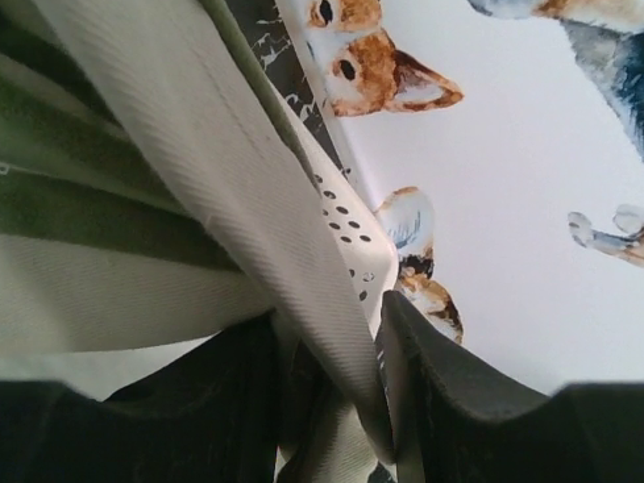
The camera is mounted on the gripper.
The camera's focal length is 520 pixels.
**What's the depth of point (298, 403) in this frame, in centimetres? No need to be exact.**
13 cm

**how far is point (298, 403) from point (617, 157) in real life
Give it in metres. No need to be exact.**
0.31 m

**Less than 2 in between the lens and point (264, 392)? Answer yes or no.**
no

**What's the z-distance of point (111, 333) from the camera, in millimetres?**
133 mm

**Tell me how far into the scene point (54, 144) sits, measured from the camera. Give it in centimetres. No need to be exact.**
12 cm

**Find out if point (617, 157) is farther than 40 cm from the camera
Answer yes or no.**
no

